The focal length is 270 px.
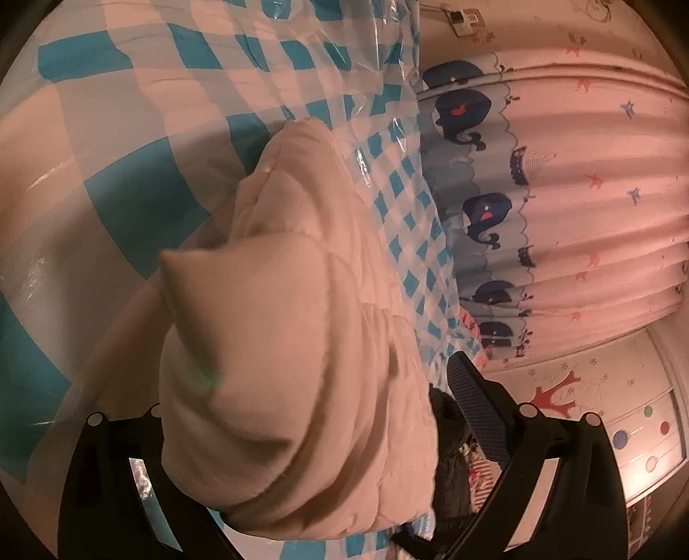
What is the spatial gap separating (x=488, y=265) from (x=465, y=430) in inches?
31.37

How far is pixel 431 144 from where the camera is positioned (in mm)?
856

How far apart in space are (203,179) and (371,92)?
46.2cm

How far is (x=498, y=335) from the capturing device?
137.5 centimetres

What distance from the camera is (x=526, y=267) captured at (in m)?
1.020

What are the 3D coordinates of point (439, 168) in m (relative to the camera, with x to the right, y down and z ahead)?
(0.363, -0.426, 0.890)

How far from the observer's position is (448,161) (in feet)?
2.813

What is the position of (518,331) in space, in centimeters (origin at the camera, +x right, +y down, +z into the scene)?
(103.8, 29.3, 131.1)

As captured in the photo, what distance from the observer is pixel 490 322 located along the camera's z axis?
1338 millimetres

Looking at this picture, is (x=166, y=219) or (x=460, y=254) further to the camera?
(x=460, y=254)

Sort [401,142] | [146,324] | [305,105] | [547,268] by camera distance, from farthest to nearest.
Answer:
[547,268]
[401,142]
[305,105]
[146,324]

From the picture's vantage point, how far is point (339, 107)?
15.25 inches

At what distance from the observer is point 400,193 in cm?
63.3

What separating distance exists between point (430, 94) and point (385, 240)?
1.953 ft

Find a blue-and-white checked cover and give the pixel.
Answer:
(108, 142)

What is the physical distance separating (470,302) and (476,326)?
196 mm

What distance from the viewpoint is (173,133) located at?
0.110 m

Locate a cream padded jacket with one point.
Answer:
(276, 302)

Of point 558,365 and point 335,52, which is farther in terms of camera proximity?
point 558,365
